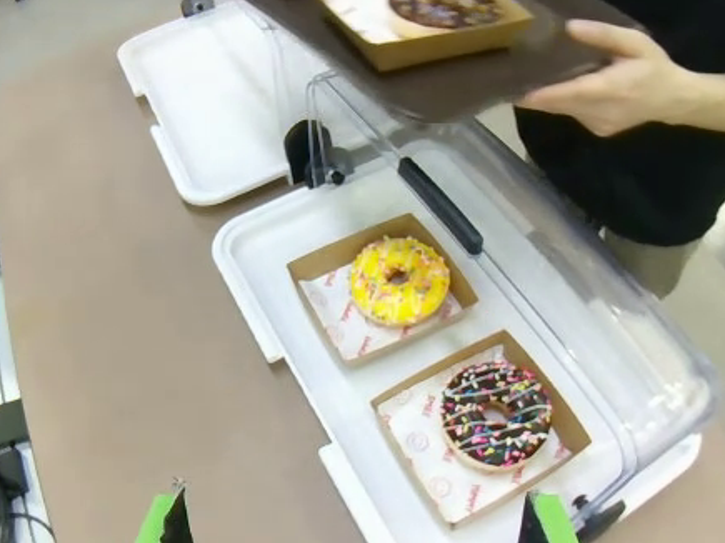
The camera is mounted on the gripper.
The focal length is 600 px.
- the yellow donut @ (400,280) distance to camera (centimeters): 56.4
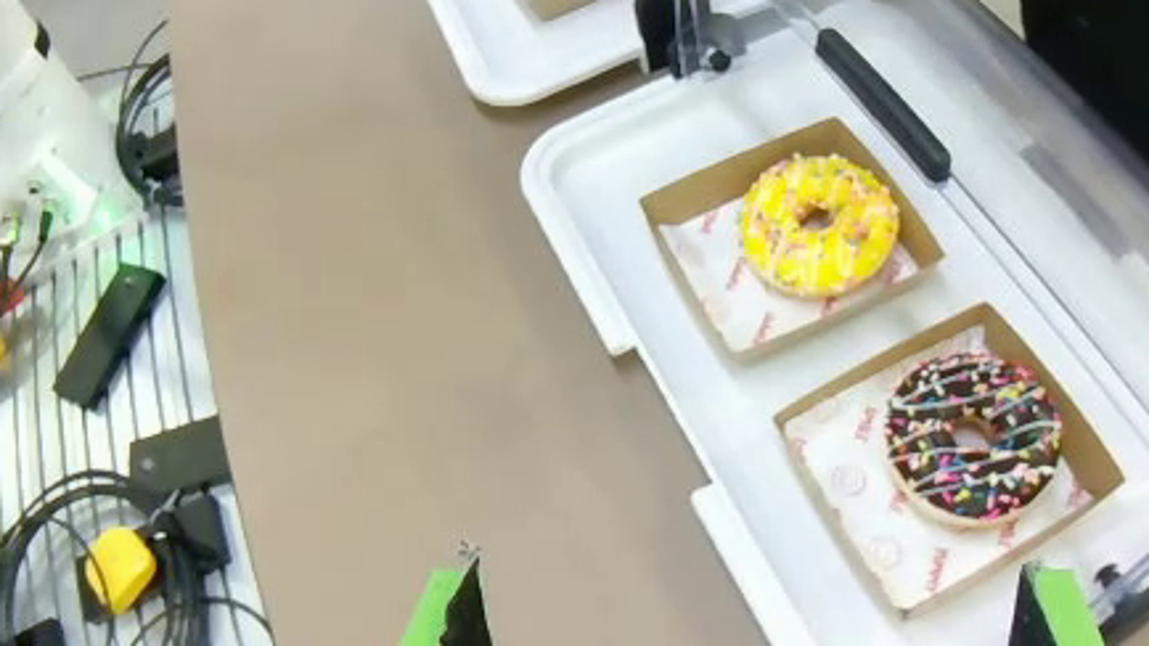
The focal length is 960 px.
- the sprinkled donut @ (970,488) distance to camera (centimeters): 46.3
